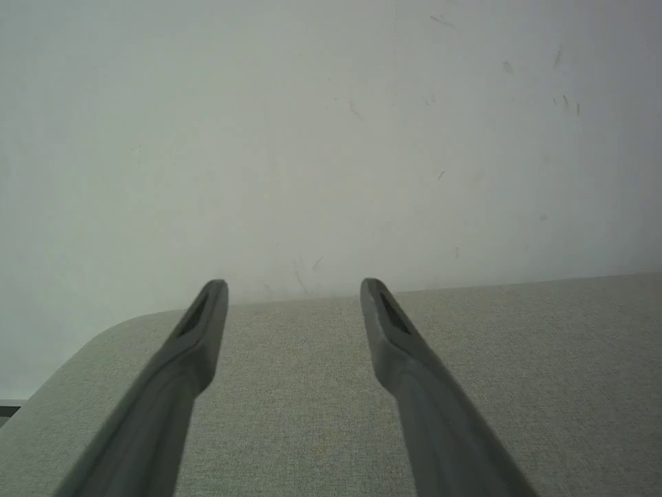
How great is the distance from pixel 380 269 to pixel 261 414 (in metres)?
0.351

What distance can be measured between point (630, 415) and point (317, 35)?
498 millimetres

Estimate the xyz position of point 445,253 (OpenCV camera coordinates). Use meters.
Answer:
(0.185, 0.009, 0.558)

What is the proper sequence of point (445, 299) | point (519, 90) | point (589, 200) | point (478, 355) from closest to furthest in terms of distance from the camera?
point (478, 355), point (445, 299), point (519, 90), point (589, 200)

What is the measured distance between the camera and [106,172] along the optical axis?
0.522 meters

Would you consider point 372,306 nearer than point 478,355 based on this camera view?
Yes

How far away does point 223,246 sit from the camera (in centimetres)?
56.9

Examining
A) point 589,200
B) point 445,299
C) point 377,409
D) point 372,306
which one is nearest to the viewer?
point 372,306

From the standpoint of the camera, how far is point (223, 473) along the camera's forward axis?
0.223 meters

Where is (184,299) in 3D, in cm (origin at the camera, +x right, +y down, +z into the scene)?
(-27.4, 9.6, 61.3)

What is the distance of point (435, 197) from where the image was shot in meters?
0.524

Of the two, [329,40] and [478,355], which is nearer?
[478,355]

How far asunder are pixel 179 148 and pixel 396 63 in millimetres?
331

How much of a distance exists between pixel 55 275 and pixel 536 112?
0.846 metres

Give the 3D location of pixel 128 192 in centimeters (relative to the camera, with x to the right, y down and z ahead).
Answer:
(-33.1, -9.3, 53.4)

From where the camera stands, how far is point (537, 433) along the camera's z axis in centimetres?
22.8

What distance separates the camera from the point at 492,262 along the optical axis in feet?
1.837

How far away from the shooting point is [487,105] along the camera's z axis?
47.2cm

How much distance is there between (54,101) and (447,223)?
62.8 cm

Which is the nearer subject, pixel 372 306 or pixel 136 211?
pixel 372 306

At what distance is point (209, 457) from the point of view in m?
0.236

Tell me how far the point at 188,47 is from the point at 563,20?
48.1 cm

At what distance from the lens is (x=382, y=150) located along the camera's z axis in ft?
1.637
